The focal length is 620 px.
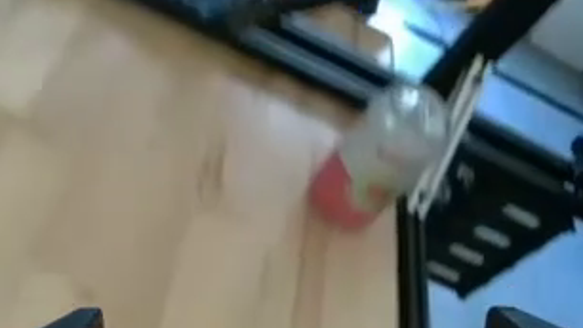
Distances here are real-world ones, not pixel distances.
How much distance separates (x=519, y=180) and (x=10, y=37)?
53.1 centimetres

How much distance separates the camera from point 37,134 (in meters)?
0.441

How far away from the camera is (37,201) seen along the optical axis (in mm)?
406

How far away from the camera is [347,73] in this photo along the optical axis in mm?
674

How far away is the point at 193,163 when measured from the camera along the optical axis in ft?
1.641

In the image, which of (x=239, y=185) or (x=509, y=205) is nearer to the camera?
(x=239, y=185)

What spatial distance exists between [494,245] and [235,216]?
0.398 meters

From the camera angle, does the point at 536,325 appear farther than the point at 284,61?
No

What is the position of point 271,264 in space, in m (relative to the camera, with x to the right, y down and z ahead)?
(-0.016, 0.078, 0.473)

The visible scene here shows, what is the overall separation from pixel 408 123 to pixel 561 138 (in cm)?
262.9

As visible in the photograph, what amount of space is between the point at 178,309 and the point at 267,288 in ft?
0.251

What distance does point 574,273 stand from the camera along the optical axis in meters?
2.257

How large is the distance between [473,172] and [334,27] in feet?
0.742

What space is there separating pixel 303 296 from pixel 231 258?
6.4 centimetres

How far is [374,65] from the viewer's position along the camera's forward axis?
0.691 meters

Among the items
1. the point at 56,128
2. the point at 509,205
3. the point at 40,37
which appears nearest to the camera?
the point at 56,128

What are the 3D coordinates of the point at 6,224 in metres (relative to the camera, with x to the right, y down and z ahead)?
(-0.186, 0.039, 0.383)

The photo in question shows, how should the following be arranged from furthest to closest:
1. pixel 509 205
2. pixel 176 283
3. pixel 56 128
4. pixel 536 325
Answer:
pixel 509 205 > pixel 56 128 > pixel 176 283 > pixel 536 325

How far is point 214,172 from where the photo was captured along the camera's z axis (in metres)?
0.504

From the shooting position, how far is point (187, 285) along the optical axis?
42.4 centimetres

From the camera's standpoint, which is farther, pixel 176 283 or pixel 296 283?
pixel 296 283

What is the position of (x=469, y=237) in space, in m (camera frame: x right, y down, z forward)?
(0.210, 0.089, 0.755)

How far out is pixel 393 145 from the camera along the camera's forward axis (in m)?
0.466
